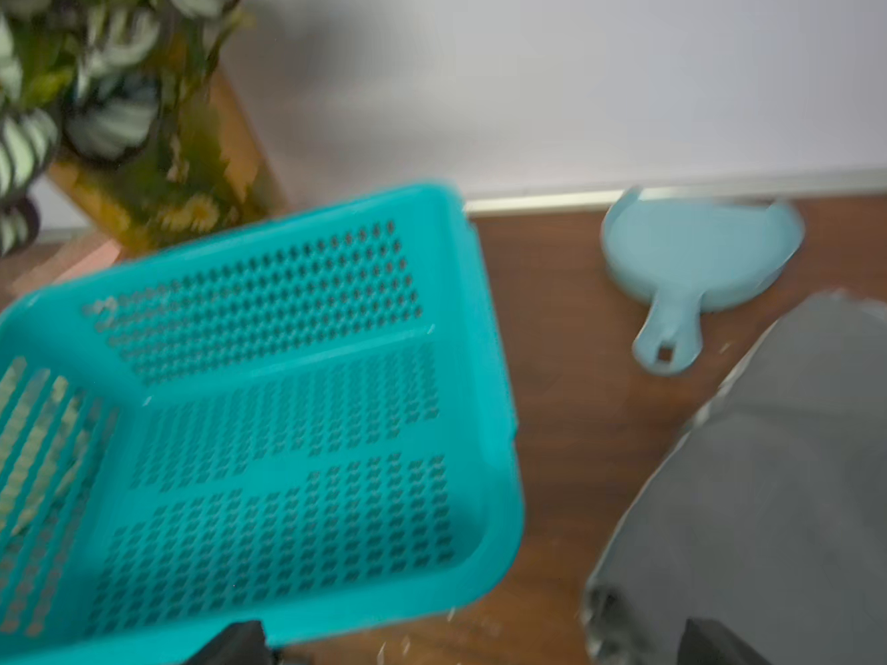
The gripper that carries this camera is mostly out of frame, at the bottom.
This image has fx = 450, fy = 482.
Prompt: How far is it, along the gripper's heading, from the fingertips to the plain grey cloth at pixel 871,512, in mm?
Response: Looks like 120 mm.

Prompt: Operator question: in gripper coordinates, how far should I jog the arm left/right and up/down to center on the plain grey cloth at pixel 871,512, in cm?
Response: Move the gripper 22.0 cm to the right and 6.7 cm down.

